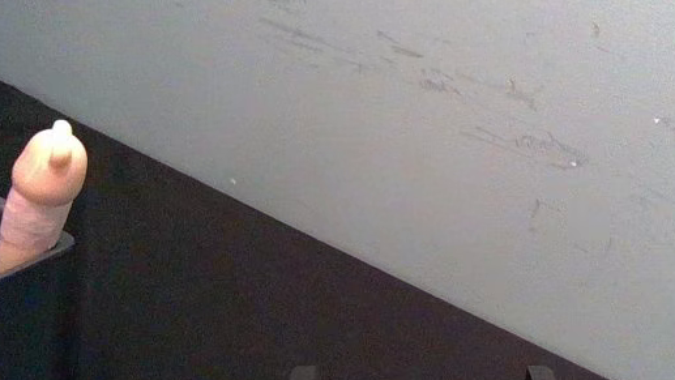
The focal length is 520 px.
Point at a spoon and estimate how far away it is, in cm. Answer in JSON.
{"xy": [43, 201], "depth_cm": 14.1}
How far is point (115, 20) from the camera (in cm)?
44.7
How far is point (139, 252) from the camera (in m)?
0.358
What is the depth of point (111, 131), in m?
0.489
